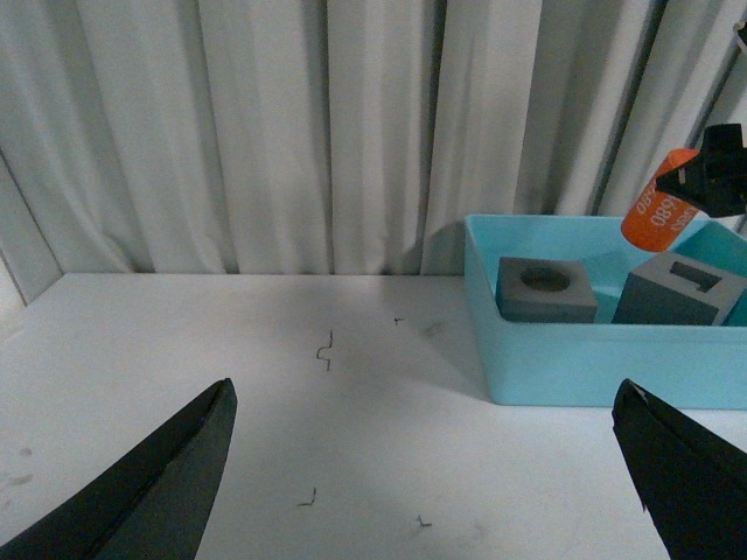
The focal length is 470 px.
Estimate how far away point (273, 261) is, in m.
0.648
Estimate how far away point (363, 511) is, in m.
0.358
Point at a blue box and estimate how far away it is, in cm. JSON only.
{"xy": [519, 361], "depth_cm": 41.1}
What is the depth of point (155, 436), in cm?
7.9
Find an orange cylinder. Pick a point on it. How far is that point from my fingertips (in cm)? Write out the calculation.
Where the fingertips would meet: at (414, 385), depth: about 10.2 cm
Orange cylinder: at (657, 218), depth: about 40.9 cm
Forward = object depth - fingertip depth = 40.9 - 10.2 = 30.7 cm
Right of the fingertips: about 24.3 cm
Down from the fingertips: about -8.2 cm
Straight-line distance = sqrt(forward^2 + right^2 + down^2) = sqrt(30.7^2 + 24.3^2 + (-8.2)^2) = 40.0 cm
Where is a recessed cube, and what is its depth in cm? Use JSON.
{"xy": [540, 291], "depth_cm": 46.6}
